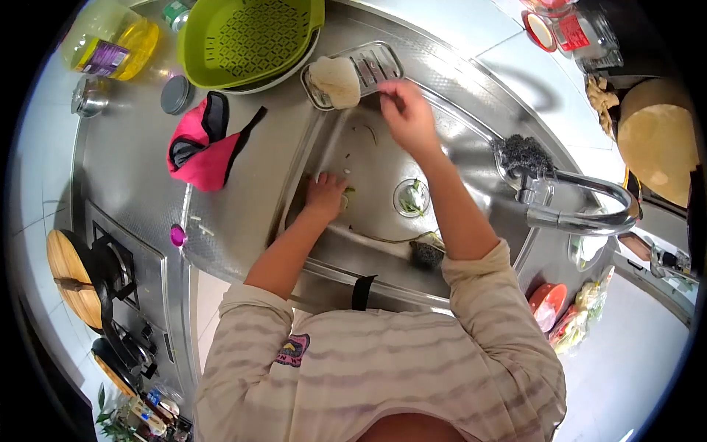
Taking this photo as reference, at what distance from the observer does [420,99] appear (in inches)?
10.64

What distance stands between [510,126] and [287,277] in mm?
534

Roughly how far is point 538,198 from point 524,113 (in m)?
0.23

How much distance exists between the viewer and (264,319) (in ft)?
0.83

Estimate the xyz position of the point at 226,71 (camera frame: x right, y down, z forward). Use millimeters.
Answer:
(-227, -259, 277)

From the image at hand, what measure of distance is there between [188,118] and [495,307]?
573mm

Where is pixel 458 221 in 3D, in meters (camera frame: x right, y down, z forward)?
(0.143, -0.001, 0.306)

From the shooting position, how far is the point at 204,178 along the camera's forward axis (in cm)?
32.6

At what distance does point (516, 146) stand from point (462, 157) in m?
0.20

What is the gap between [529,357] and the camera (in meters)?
0.15

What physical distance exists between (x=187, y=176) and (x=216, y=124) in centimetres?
10.8

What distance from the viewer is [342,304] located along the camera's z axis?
0.45m

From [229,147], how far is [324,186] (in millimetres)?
214

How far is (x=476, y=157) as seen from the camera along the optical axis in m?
0.56

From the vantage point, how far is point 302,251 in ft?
1.21

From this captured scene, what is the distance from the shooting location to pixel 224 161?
0.34 metres

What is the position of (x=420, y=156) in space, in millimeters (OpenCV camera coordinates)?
(82, -88, 285)

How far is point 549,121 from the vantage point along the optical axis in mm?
334
